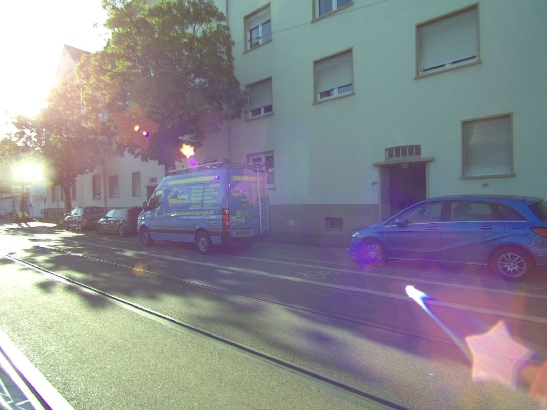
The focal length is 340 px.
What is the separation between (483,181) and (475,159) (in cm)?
70

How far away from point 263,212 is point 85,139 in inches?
852

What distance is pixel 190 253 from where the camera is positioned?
33.3 ft

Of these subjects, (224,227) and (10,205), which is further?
(10,205)

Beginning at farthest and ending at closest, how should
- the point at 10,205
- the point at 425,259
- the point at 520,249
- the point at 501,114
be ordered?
1. the point at 10,205
2. the point at 501,114
3. the point at 425,259
4. the point at 520,249

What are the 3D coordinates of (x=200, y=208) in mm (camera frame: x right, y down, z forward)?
(-2236, 119, 10352)

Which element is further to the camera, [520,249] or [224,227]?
[224,227]

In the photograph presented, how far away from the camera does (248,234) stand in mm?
10131

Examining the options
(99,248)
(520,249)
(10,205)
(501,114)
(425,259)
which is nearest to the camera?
(520,249)

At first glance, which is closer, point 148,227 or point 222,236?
point 222,236

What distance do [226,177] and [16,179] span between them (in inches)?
1300

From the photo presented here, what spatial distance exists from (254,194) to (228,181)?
1.03 metres

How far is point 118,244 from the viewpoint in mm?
12977

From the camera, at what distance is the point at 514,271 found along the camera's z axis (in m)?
6.35

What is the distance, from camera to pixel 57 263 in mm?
8481

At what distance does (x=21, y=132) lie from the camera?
2157cm

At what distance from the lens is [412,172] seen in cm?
1397

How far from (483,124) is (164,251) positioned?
33.4 feet

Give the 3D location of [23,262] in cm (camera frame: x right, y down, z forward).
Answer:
(-670, 150, 897)

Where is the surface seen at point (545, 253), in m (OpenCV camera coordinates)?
(4.71, 0.82, 6.03)

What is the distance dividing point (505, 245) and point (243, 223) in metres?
6.28

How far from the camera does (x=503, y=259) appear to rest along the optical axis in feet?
21.1

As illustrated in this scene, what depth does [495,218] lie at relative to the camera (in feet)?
21.7
